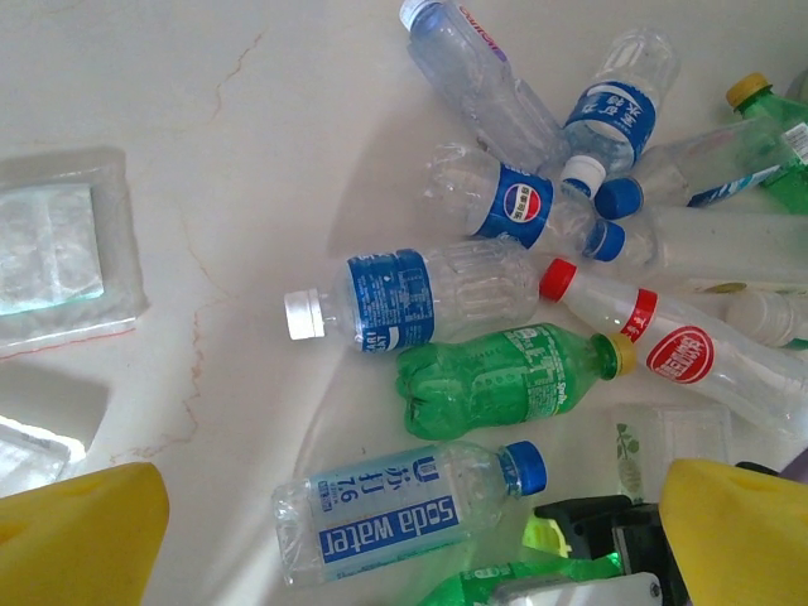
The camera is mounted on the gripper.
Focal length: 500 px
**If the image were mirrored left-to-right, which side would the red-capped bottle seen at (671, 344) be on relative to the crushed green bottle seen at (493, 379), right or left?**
left

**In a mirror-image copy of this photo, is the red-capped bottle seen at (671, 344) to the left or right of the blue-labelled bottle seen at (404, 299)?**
left

